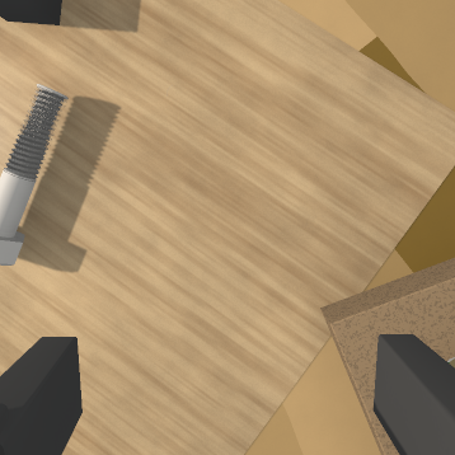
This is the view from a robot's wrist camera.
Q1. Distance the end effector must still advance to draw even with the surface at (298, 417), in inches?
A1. approx. 4.9 inches

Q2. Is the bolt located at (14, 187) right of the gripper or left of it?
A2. left

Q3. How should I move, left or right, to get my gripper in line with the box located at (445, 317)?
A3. right

